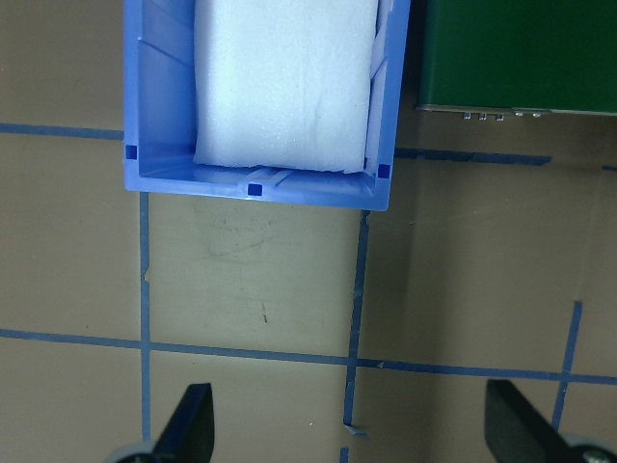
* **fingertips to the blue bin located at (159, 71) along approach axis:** 0.215 metres
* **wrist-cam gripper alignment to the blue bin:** 0.135 metres to the left and 0.163 metres up
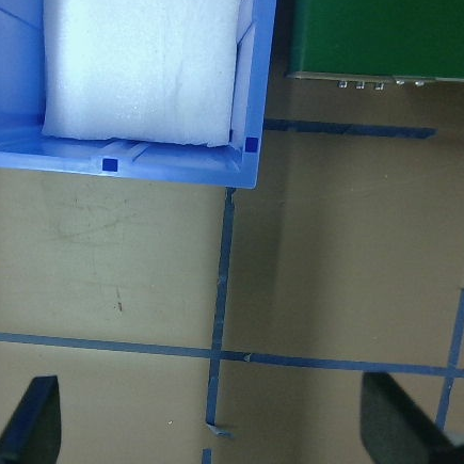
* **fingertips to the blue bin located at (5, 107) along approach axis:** 0.225 metres
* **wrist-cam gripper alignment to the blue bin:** 0.136 metres to the left and 0.110 metres up
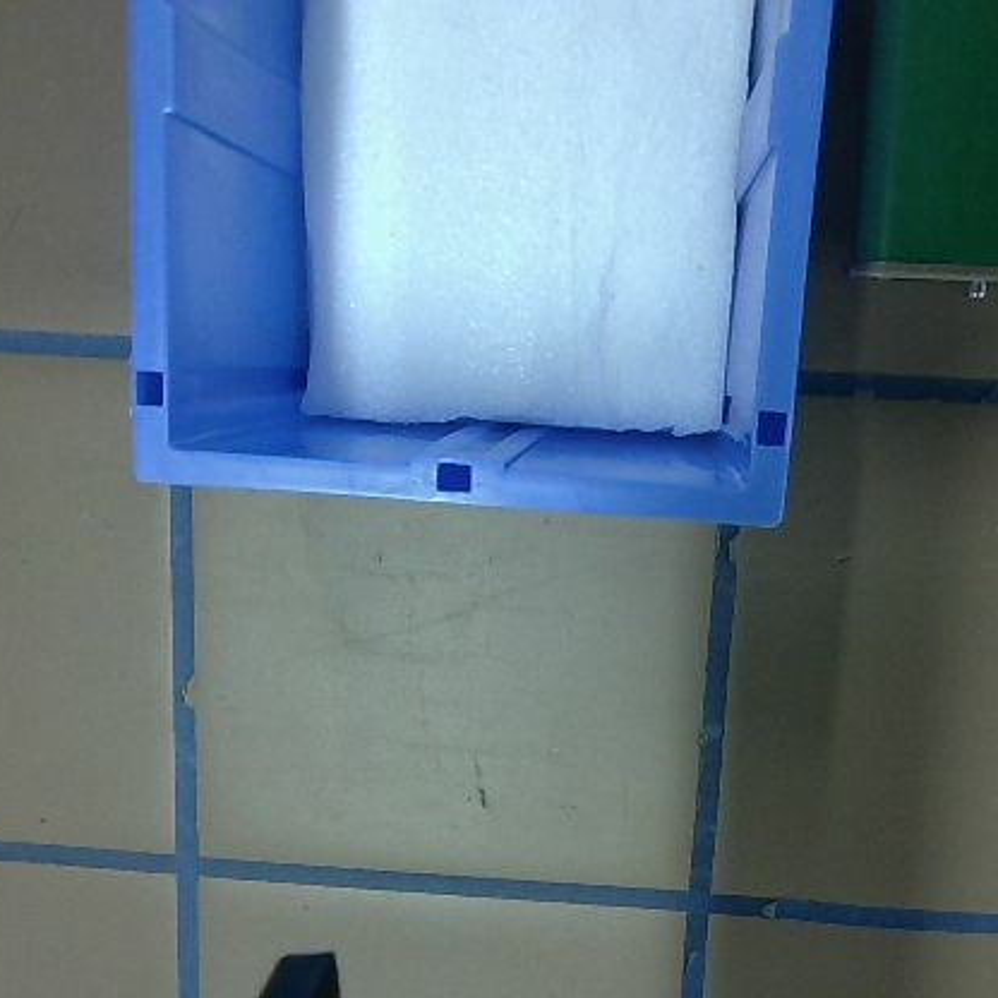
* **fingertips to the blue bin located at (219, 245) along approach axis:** 0.224 metres
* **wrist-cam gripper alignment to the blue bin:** 0.135 metres to the left and 0.143 metres up
